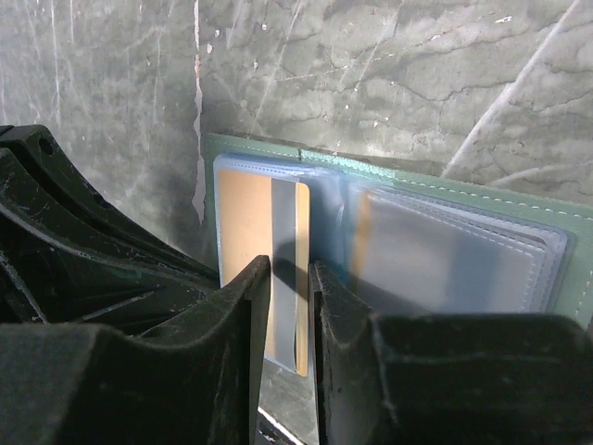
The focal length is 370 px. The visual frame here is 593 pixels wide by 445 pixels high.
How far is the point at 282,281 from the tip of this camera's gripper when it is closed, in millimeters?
11

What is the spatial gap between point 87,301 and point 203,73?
0.394ft

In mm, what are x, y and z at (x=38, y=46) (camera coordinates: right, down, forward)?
(-212, -139, 289)

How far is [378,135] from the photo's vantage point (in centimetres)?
12.3

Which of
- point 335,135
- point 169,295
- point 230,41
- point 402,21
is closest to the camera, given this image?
point 402,21

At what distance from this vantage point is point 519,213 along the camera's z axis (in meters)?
0.102

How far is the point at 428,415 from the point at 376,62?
11.1 cm

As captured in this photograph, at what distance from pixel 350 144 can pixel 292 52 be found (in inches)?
1.64

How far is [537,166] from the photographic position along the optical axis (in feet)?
0.316

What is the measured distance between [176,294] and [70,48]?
0.200 meters

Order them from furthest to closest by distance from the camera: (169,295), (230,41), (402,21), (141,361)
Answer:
(169,295), (230,41), (402,21), (141,361)

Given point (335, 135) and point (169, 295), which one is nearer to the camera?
point (335, 135)

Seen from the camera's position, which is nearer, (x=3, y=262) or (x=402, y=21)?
(x=402, y=21)

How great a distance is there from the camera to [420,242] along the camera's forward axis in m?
0.124

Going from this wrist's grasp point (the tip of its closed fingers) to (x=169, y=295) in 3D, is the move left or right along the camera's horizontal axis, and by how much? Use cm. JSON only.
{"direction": "left", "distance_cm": 6.3}

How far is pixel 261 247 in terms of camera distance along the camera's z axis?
15.7 centimetres

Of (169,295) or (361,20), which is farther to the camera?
(169,295)

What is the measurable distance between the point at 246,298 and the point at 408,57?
0.086m

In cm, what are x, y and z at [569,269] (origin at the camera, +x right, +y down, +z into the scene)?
(7.2, 1.3, 9.8)

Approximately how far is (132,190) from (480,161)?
226mm

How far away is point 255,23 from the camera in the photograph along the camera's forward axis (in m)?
0.143

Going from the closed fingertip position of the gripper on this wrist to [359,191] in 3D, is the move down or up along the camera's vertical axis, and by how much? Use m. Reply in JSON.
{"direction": "up", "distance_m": 0.027}

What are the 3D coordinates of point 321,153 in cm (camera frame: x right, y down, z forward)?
(0.7, -2.5, 14.0)

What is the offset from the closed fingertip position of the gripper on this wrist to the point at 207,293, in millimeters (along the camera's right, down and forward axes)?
(-45, 20, 33)

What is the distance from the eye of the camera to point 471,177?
10.8 centimetres

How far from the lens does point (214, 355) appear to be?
61 mm

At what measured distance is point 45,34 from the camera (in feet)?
0.896
